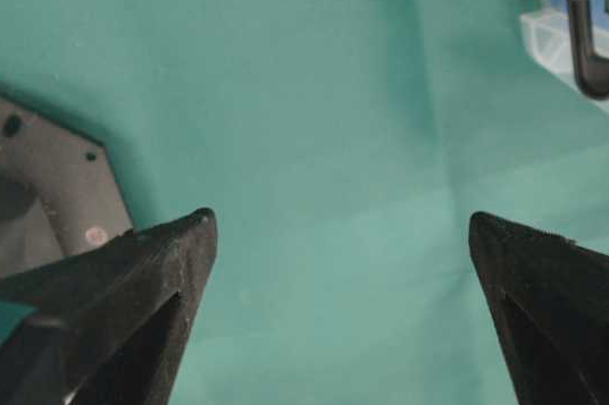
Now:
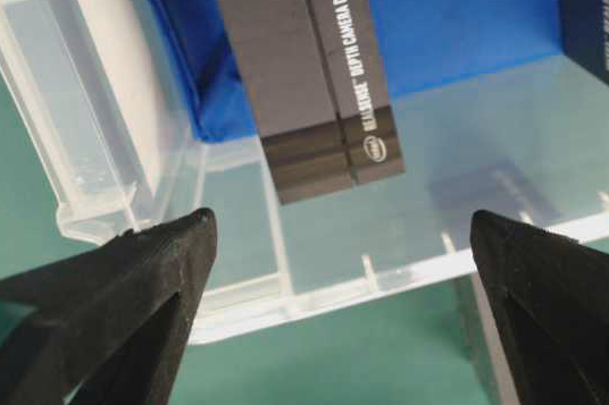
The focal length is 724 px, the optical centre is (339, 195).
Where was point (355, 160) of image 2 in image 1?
out of view
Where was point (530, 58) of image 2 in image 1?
out of view
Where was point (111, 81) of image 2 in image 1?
out of view
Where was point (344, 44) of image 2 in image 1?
out of view
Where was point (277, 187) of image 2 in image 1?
out of view
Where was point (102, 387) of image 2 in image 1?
on the gripper
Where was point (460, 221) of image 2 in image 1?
out of view
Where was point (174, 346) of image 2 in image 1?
on the gripper
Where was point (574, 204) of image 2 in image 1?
out of view
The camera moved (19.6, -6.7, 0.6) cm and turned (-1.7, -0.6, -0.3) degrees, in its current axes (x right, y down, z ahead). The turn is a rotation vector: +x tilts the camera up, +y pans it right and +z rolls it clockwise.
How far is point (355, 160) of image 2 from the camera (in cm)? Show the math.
Same point in image 1: out of view, so can't triangulate
Depth by eye ≈ 28.8 cm
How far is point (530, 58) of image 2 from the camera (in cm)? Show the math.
Same point in image 1: out of view, so can't triangulate
Depth by eye ≈ 37.6 cm
